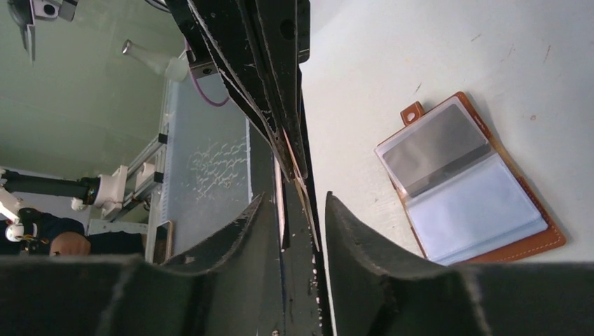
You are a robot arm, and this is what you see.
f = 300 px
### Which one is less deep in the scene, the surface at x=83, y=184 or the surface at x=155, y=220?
Closer: the surface at x=155, y=220

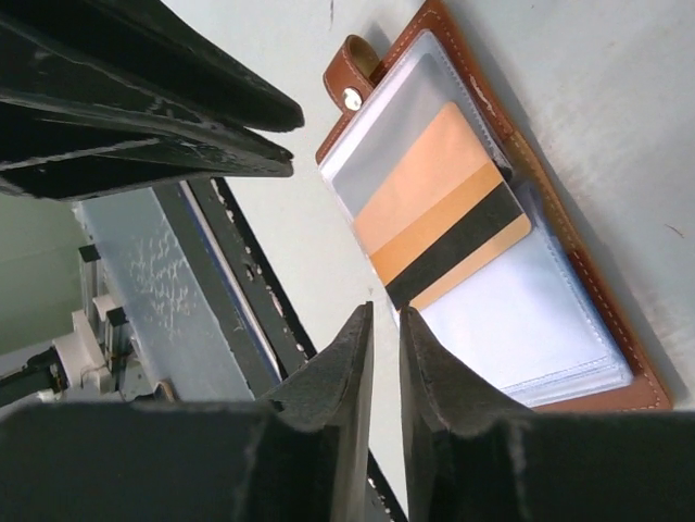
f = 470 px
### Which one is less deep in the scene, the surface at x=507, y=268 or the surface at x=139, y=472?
Closer: the surface at x=139, y=472

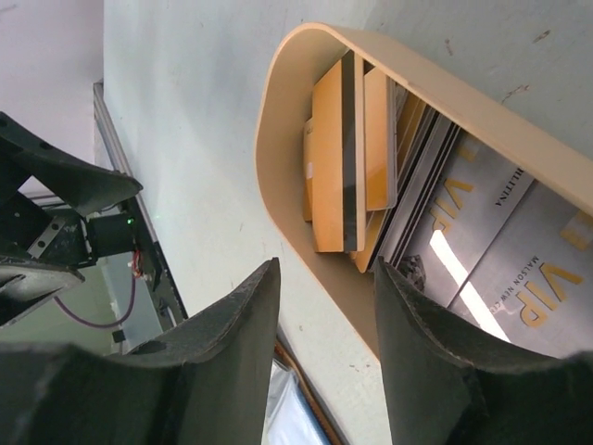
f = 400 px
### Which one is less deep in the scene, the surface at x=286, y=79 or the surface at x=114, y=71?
Closer: the surface at x=286, y=79

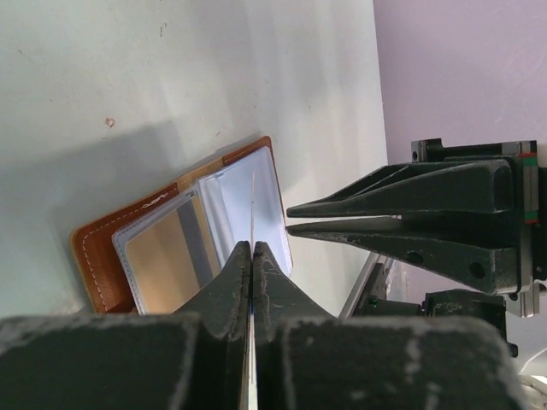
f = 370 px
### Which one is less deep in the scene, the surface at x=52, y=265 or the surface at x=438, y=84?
Closer: the surface at x=52, y=265

